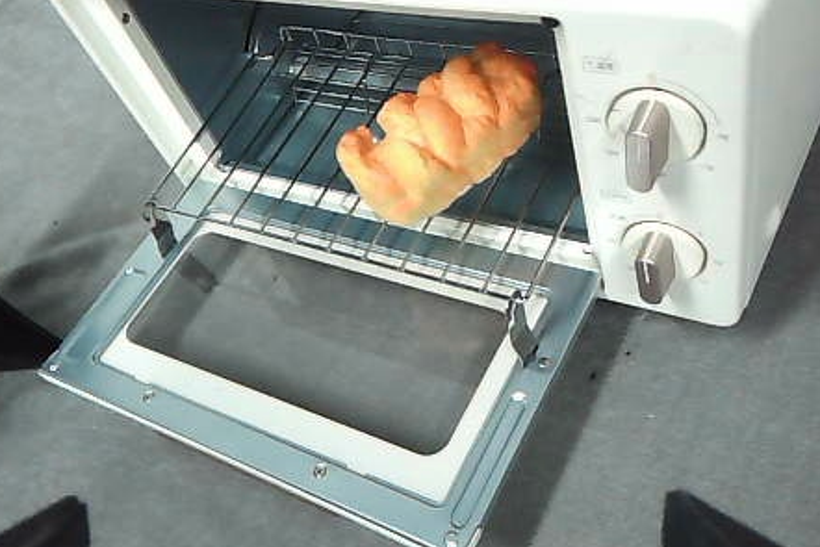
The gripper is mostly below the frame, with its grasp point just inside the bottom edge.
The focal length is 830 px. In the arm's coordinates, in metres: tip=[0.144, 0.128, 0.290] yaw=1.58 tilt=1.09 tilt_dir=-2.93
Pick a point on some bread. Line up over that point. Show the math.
Bread: pixel (436, 130)
Spot straight below the gripper: below the image
Error right in the image ≈ -0.021 m
Error up in the image ≈ 0.265 m
Image right, in the arm's axes = (cos(yaw), sin(yaw)) = (cos(1.58), sin(1.58)) = (-0.009, 1.000)
Image up, in the arm's axes = (-sin(yaw), cos(yaw)) = (-1.000, -0.009)
Move = error right * image right + error up * image up = -0.021 * (-0.009, 1.000) + 0.265 * (-1.000, -0.009) = (-0.265, -0.023) m
Goal = tip + move = (0.144, 0.128) + (-0.265, -0.023) = (-0.121, 0.105) m
Distance to move = sqrt((-0.265)^2 + (-0.023)^2) = 0.266 m
Lined up to begin with (within 0.02 m)? 0.266 >= 0.02, so no
